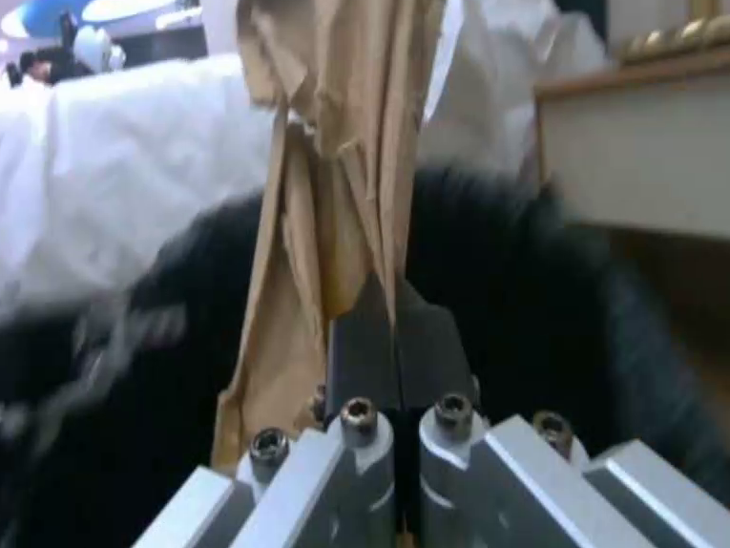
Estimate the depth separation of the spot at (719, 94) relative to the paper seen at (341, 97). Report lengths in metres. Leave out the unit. 0.396
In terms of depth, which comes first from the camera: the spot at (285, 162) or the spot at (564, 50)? spot at (285, 162)
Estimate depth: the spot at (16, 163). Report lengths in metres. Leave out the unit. 0.491
